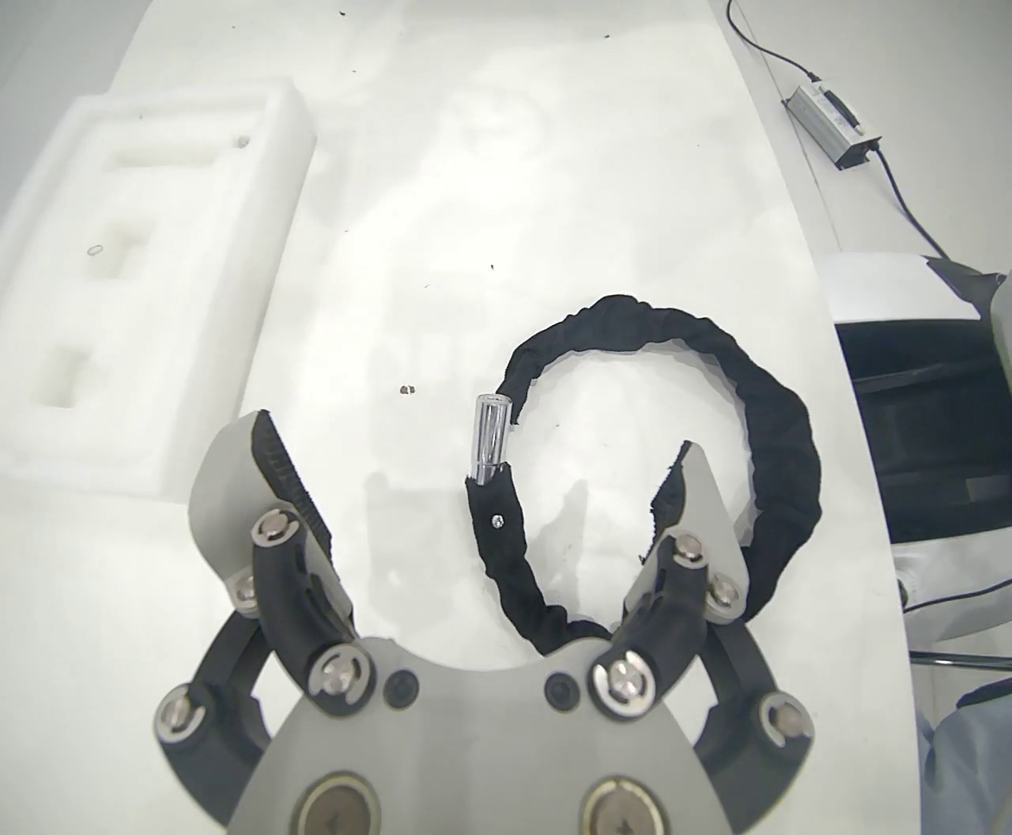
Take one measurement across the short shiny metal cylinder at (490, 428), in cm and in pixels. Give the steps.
Actual size ≈ 4.7 cm
Endpoints: (486, 483), (494, 394)
Size in the image = √((494 - 486)² + (483 - 394)²) = 89 px
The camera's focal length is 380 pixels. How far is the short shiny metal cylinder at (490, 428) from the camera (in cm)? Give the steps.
Distance = focal length × actual size / size in the image = 380 × 4.7 / 89 = 20.1 cm
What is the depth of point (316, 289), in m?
0.26
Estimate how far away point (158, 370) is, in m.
0.21
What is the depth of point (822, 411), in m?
0.23
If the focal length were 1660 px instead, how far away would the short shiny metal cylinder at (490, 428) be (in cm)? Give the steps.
Distance = focal length × actual size / size in the image = 1660 × 4.7 / 89 = 87.7 cm
